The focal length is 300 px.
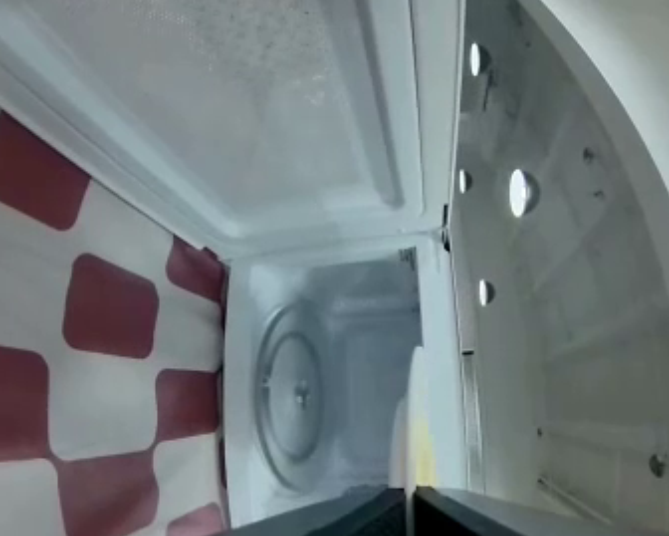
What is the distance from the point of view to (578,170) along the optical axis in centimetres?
297.5

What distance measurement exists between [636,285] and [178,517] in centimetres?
353.9

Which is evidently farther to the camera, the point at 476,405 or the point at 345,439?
the point at 476,405

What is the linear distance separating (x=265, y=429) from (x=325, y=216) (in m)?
0.222

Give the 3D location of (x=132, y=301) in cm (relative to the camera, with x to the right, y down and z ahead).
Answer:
(-16.8, 2.1, 23.8)

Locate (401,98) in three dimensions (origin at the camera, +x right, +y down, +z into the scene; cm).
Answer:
(3.2, -9.2, 15.6)

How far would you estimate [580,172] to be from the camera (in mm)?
2949

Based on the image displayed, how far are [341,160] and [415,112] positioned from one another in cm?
6.6

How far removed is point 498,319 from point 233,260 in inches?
229.23

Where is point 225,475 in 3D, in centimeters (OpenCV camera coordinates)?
(-11.9, 20.0, 25.8)

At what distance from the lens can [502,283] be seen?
5.232 m

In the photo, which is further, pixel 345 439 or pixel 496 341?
pixel 496 341

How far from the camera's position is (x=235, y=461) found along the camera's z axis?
10.24 inches

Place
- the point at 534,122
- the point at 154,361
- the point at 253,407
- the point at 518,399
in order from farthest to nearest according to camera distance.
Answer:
the point at 518,399 → the point at 534,122 → the point at 253,407 → the point at 154,361

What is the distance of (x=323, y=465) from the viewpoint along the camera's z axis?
1.332 ft

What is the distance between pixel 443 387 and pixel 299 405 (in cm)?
22.2

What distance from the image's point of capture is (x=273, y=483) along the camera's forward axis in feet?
0.905

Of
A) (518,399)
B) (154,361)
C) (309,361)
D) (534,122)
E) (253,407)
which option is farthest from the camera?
(518,399)

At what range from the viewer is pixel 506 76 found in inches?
165.28

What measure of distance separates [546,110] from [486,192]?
243.8 centimetres

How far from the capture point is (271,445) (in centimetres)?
29.3

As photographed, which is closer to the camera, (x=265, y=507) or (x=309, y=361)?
(x=265, y=507)

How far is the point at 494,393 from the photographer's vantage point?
4857 millimetres
